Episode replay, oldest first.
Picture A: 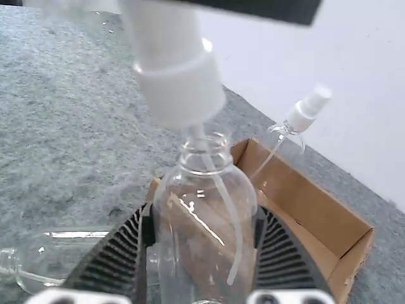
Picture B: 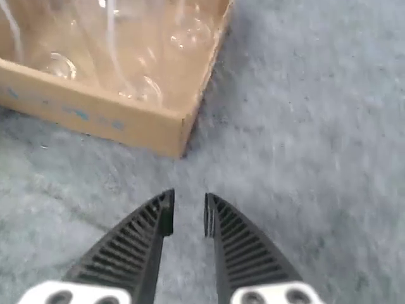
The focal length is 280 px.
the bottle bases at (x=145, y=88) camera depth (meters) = 0.241
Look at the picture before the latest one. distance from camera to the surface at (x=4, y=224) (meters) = 0.212
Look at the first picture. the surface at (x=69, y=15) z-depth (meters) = 0.554
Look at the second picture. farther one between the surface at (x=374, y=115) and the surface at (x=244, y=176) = surface at (x=374, y=115)
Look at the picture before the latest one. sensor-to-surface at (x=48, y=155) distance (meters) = 0.281
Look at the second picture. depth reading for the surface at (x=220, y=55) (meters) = 0.269
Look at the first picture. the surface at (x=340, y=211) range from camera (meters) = 0.316
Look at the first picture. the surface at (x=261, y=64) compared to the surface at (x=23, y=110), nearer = surface at (x=23, y=110)
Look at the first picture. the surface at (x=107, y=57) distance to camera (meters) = 0.482
